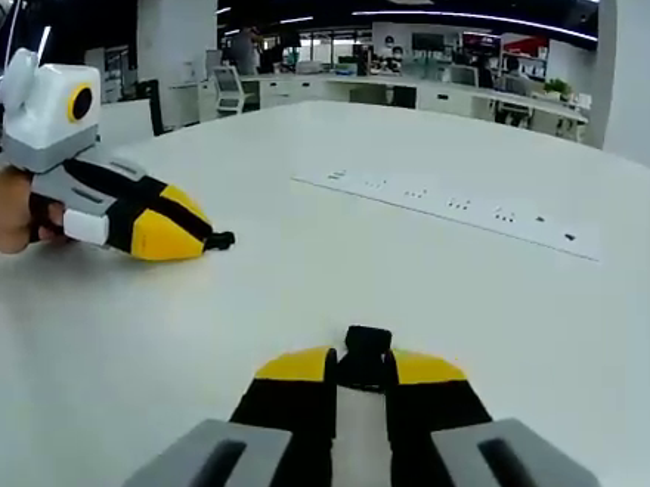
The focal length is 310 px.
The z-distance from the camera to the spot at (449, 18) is 411.5 cm.
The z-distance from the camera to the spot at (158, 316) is 15.3 cm.
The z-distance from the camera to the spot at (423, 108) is 194.6 cm.
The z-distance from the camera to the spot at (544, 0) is 287.1 cm.
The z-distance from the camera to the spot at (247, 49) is 420.4 cm.
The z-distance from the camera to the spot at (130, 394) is 10.9 cm.
